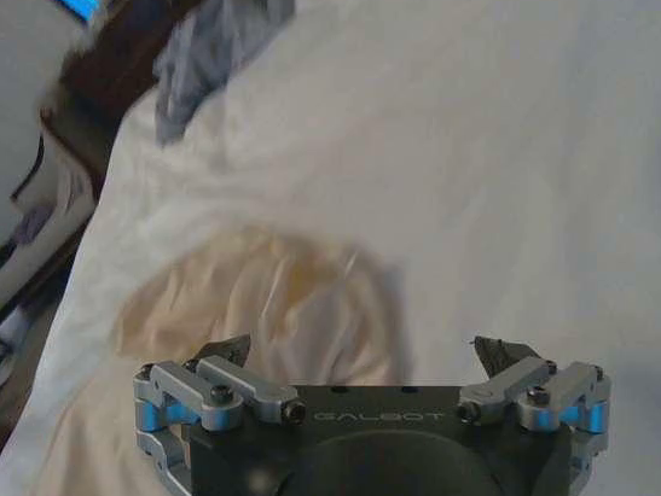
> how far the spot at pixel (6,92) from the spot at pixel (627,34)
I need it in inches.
About 146.0 inches, straight-line.
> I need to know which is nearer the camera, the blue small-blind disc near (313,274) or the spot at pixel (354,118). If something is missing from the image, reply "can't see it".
can't see it
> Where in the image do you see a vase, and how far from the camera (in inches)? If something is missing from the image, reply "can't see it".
can't see it
